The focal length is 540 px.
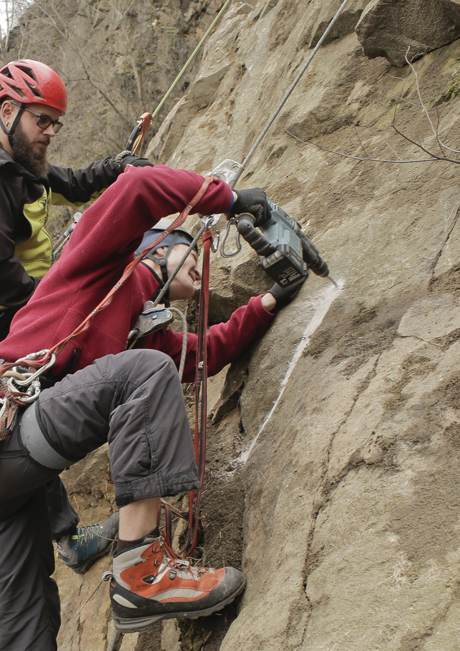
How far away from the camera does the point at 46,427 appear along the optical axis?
6.66 feet

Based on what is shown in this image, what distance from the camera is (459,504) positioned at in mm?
1509

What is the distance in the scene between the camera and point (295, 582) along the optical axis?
180 cm

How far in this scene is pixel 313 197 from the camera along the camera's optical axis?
131 inches

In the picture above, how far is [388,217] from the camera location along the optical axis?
8.98ft

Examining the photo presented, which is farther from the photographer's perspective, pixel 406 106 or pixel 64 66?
pixel 64 66

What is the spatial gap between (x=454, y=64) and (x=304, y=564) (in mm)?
2660

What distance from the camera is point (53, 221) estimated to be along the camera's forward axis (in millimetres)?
8445

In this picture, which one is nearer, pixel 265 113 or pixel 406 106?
pixel 406 106

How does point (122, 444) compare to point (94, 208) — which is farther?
point (94, 208)

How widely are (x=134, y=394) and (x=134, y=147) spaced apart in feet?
7.39

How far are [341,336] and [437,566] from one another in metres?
1.22

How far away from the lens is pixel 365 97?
3346 millimetres

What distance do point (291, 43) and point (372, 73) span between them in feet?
4.21

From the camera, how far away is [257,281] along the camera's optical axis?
3408 millimetres

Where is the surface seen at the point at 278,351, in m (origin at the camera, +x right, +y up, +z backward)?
(0.25, -0.14, -2.84)

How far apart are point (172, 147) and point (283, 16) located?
1.75m

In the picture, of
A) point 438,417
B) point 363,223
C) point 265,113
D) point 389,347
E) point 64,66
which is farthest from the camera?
point 64,66

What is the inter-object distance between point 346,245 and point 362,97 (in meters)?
1.14

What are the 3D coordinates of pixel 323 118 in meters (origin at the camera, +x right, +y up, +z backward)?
(0.61, 1.36, -3.54)

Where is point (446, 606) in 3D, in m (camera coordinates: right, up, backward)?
(0.55, -0.71, -1.36)

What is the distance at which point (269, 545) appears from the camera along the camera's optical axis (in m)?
2.09

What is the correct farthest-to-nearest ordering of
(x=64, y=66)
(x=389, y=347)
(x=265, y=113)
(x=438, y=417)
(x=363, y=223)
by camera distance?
(x=64, y=66) > (x=265, y=113) > (x=363, y=223) > (x=389, y=347) > (x=438, y=417)
